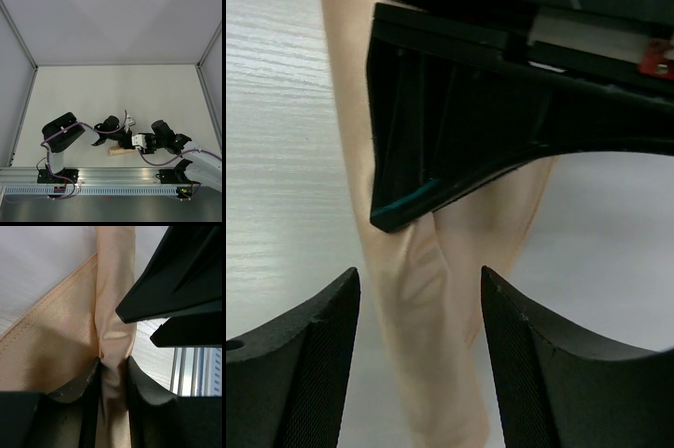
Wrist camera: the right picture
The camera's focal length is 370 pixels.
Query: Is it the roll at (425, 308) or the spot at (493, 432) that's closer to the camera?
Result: The roll at (425, 308) sits closer.
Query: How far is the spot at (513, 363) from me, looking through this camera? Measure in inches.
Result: Somewhere near 3.9 inches.
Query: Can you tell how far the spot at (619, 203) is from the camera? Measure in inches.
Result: 9.0 inches, roughly.
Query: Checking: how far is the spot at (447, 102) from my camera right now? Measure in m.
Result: Maybe 0.119 metres.
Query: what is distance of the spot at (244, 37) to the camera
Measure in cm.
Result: Roughly 15.3 centimetres from the viewpoint.
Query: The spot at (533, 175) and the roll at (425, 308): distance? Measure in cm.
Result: Close to 9.5 centimetres.
